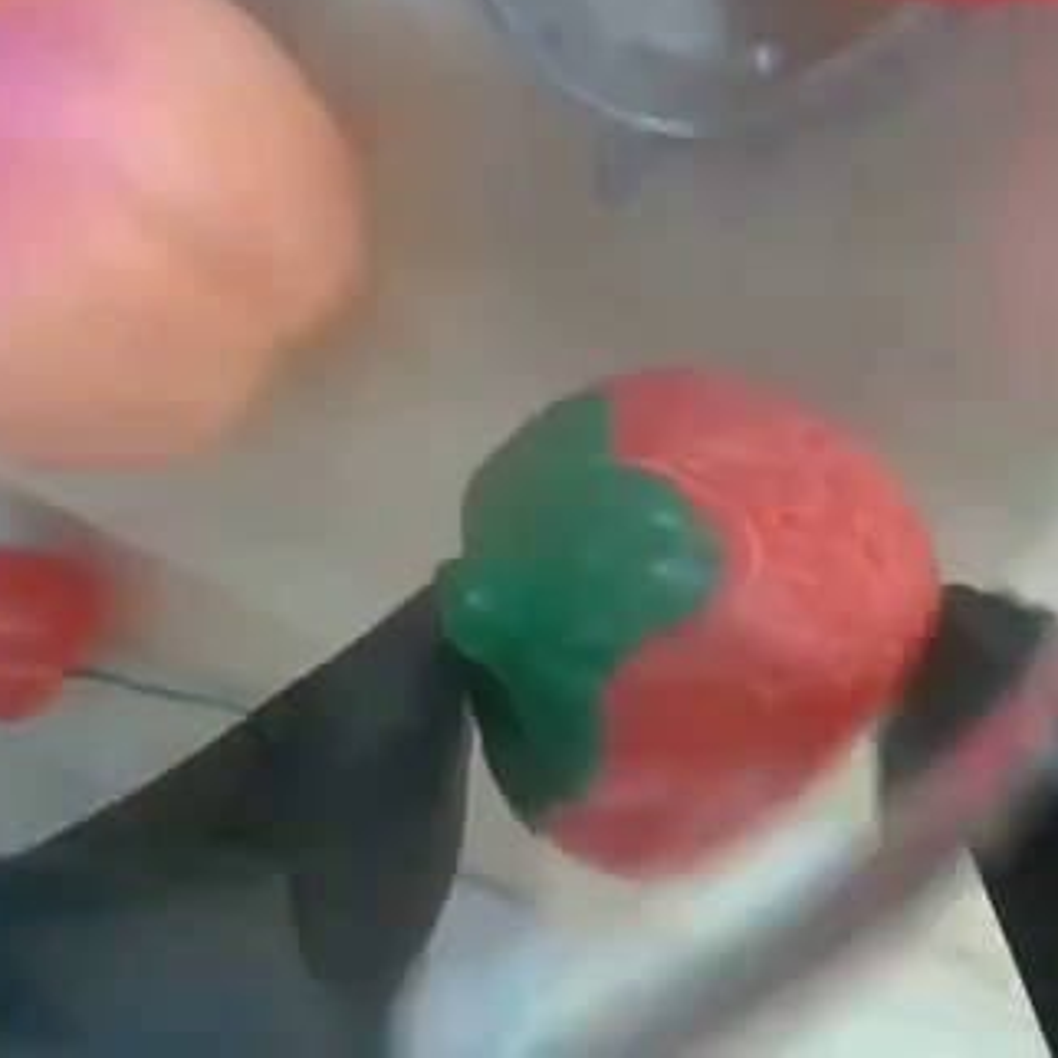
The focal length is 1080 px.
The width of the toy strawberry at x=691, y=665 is 4.1cm.
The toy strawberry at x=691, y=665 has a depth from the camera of 7.8cm.
